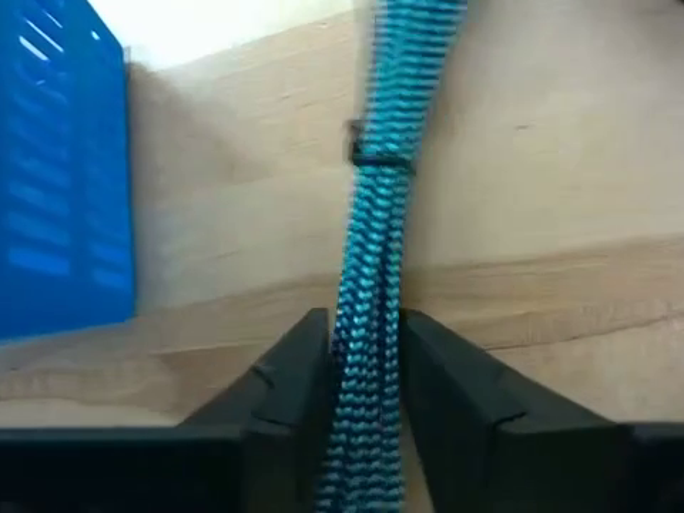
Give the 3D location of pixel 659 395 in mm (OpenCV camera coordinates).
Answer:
(65, 28, 96)

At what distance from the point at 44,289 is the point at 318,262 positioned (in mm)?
62

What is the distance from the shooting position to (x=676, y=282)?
9.8cm

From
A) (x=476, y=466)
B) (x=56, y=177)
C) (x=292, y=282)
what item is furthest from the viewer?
(x=292, y=282)

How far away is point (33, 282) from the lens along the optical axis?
89 mm

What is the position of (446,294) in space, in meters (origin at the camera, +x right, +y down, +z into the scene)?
(0.025, 0.009, 0.111)

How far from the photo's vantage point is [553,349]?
10.2cm

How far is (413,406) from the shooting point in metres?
0.095

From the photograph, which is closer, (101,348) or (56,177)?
(56,177)

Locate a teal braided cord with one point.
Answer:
(376, 214)

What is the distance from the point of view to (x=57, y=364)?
0.141m

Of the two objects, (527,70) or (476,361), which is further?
(527,70)

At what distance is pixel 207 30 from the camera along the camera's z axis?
0.143 metres

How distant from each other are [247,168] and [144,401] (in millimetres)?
72

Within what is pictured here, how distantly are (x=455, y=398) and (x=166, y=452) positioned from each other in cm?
5.1

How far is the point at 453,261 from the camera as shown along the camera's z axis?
11.1cm

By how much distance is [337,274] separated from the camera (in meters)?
0.119
